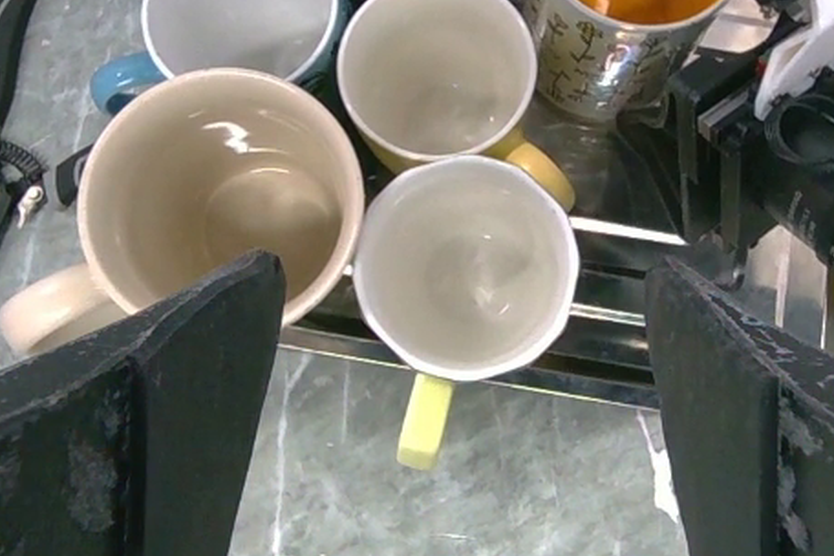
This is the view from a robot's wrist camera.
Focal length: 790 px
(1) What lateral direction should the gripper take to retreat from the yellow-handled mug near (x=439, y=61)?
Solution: right
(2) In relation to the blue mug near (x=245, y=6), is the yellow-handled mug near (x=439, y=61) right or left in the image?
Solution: right
